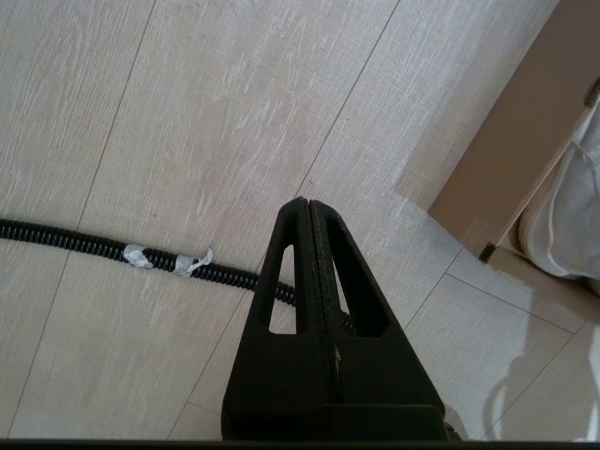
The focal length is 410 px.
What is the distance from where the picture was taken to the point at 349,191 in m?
0.423

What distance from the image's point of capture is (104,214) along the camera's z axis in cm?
41.1

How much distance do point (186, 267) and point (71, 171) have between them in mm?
151

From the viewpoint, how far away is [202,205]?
1.362ft

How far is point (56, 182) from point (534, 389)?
2.033 feet

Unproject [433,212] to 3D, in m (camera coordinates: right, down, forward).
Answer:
(0.137, -0.014, 0.431)

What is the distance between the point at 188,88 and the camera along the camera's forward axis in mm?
372

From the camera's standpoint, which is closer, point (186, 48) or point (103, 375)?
point (186, 48)

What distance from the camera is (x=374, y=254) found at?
17.72 inches

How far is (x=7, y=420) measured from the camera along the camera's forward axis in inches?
19.77

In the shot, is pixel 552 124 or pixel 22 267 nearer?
pixel 552 124

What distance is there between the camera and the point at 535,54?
1.222ft

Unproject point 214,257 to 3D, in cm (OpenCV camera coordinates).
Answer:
(-9.5, 3.5, 43.8)

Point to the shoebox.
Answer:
[510, 156]

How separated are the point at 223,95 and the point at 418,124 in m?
0.190

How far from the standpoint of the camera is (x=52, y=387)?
48.7 centimetres

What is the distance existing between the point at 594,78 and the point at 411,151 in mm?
153
